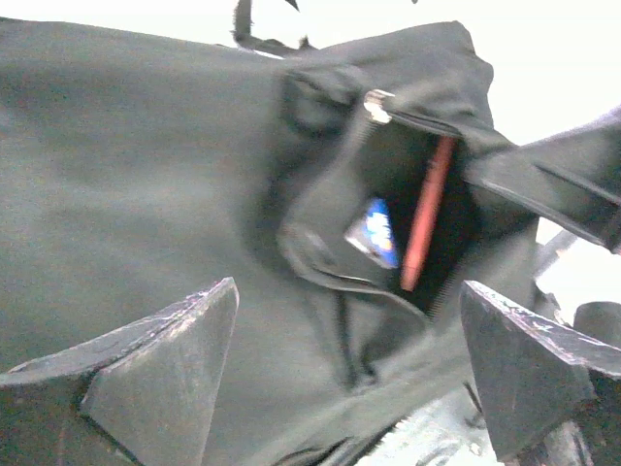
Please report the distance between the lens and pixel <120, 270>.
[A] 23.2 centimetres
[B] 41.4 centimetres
[A]
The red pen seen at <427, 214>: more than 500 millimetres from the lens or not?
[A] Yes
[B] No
[B]
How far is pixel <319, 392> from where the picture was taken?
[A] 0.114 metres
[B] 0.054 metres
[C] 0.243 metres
[C]
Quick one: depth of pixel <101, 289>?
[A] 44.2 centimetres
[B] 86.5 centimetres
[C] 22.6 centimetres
[C]
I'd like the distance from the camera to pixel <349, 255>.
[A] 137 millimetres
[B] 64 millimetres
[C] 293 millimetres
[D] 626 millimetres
[C]
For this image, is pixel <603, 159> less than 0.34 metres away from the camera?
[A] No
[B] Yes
[B]
